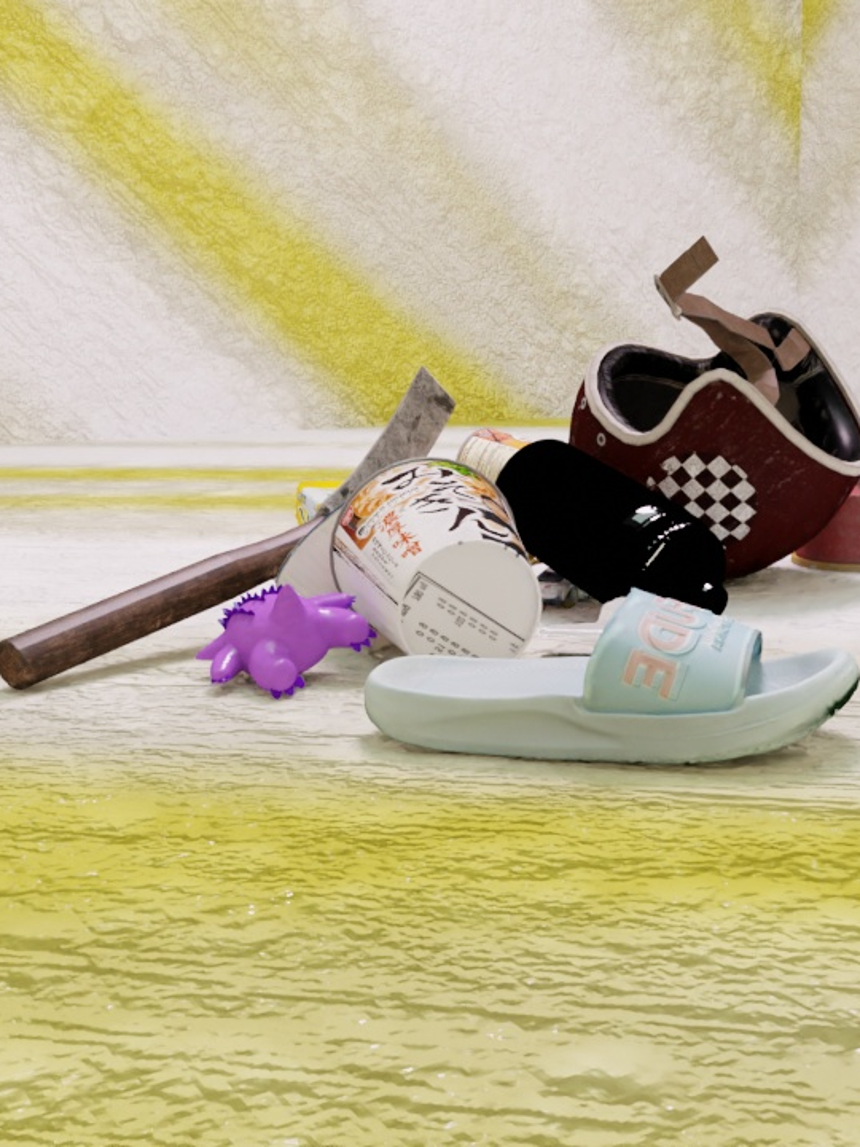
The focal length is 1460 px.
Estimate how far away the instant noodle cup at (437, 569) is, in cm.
89.1
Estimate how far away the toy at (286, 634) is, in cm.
85.7
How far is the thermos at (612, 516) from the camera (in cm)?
102.5
